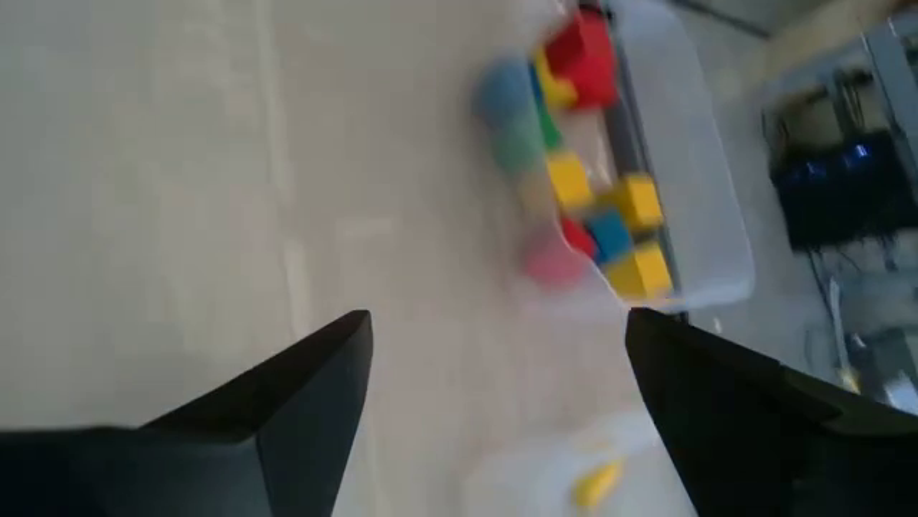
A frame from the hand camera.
> Which side of the small yellow cube block at (633, 198) do I put my fingers on to slide it farther from the gripper, left or right, in the camera view?
left
> To slide the blue block at (607, 229) away from the centre of the photo, which side of it should you push on, right or left?
left
